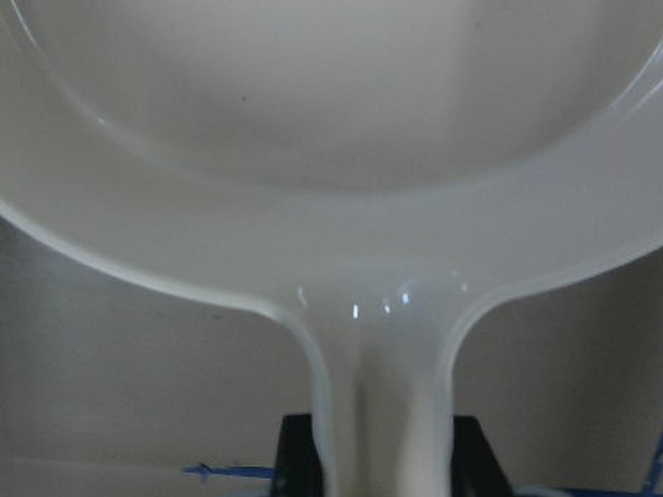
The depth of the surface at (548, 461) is 18.5 inches.
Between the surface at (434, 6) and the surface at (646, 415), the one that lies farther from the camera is the surface at (646, 415).
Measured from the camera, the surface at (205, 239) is 7.3 inches away.
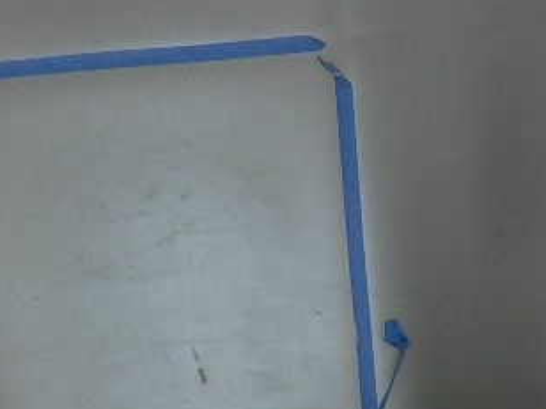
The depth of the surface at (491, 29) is 18.8 inches.
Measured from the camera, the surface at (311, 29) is 19.3 inches away.
